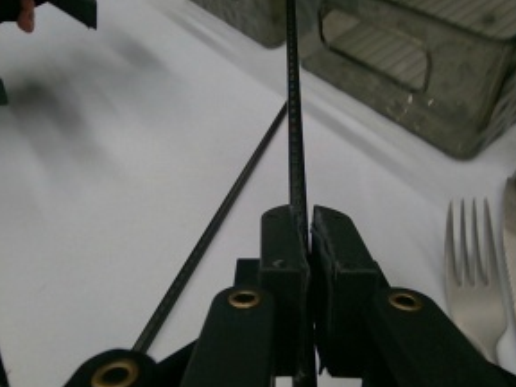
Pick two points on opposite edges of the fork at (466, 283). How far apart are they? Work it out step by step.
Actual span ≈ 2.4 cm
Opposite edges: (446, 286), (500, 279)
Apparent span = √((500 - 446)² + (286 - 279)²) = 54 px
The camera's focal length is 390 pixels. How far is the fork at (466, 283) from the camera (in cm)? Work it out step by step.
Depth = focal length × actual span / apparent span = 390 × 2.4 / 54 = 17.3 cm
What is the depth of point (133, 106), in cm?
31.4
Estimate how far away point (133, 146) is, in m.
0.28
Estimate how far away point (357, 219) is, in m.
0.21
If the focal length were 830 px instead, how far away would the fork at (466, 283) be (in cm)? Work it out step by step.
Depth = focal length × actual span / apparent span = 830 × 2.4 / 54 = 36.9 cm
